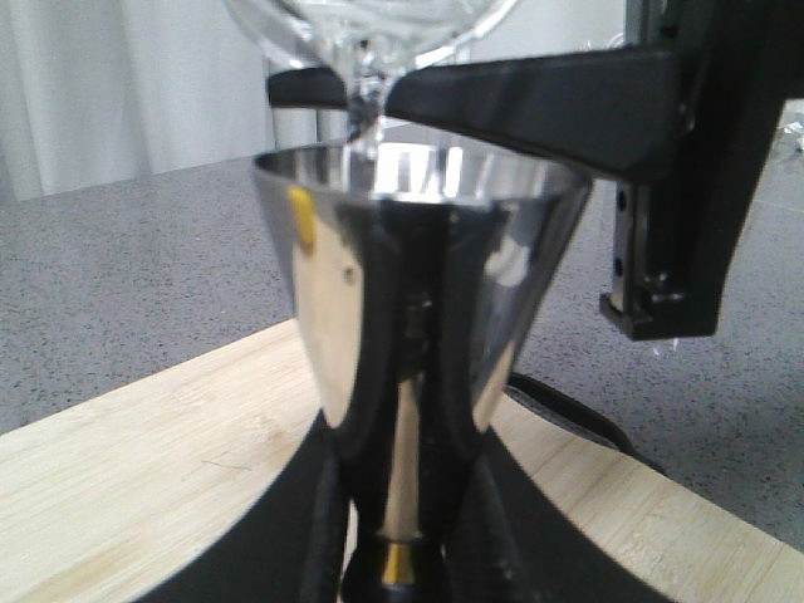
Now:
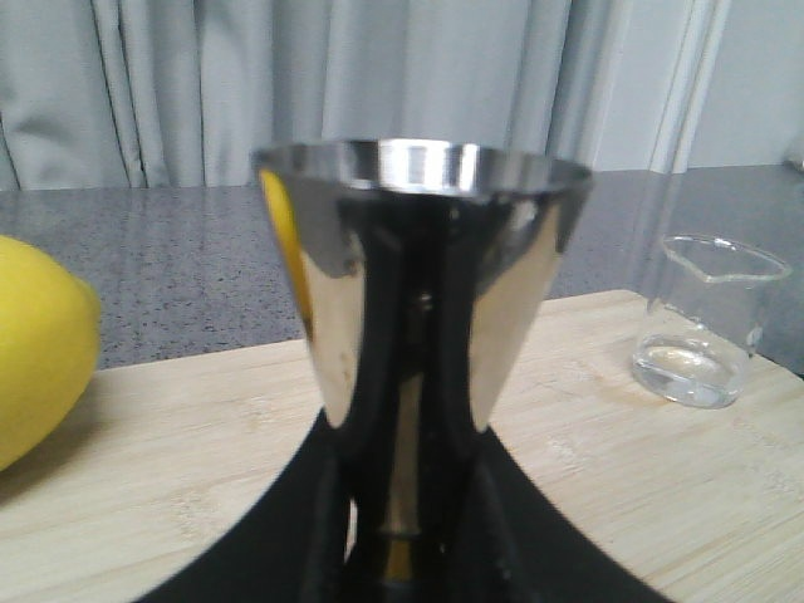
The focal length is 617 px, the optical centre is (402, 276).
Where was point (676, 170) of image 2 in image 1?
hidden
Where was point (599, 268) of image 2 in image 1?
hidden
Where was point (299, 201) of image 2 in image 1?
moved
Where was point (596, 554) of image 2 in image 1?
on the gripper
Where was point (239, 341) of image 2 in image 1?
out of view
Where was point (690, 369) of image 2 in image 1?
hidden
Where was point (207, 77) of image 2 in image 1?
out of view
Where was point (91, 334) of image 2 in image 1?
out of view
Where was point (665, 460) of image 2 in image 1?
hidden
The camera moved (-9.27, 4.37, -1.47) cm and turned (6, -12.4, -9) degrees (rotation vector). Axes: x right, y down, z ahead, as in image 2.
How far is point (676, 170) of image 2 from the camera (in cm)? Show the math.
In image 1: hidden, so can't triangulate
Estimated depth ≈ 88.1 cm
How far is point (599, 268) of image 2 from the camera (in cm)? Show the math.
In image 1: hidden, so can't triangulate
Estimated depth ≈ 46.5 cm
